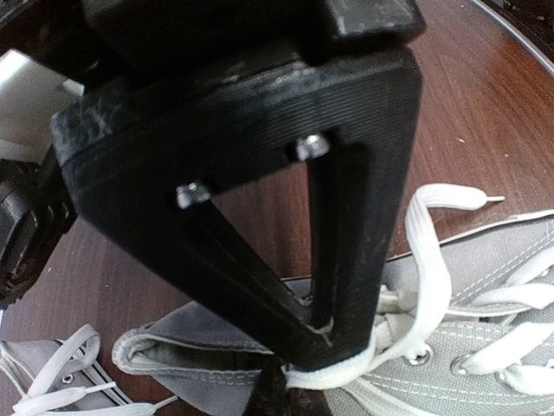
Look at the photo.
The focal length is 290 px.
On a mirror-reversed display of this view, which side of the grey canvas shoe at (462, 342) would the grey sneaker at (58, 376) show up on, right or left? Right
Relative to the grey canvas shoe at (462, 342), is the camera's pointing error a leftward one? Yes
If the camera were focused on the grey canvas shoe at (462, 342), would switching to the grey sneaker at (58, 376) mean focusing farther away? Yes
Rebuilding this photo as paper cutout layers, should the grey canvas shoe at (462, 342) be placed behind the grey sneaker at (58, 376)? No
